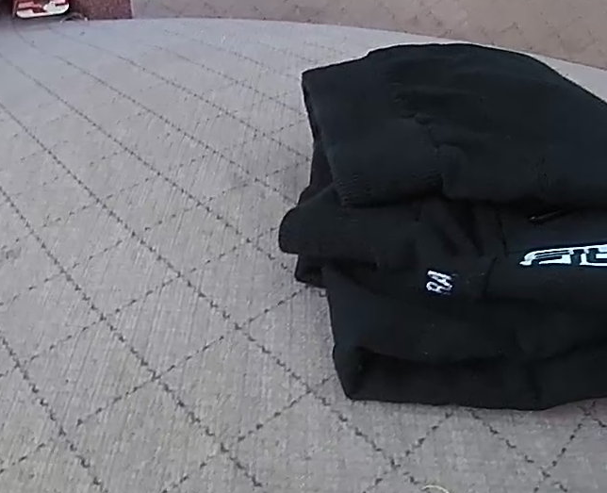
From the camera's point of view, is pixel 163,461 or pixel 108,258 farther away?
pixel 108,258
From where this photo was taken, how far away is pixel 393,156 (centimeters)?
20.9 centimetres
Say whether pixel 346,458 is located less than 7.7 centimetres from the camera that shot this. True or false?
false
For this image, determine the depth of pixel 160,351. Give it in centimeters.
18.6 centimetres
Looking at this photo, what's the depth of pixel 270,187 (centimeters)?
27.7 centimetres
What is the depth value of pixel 499,132 (centimeters)?
22.5 centimetres
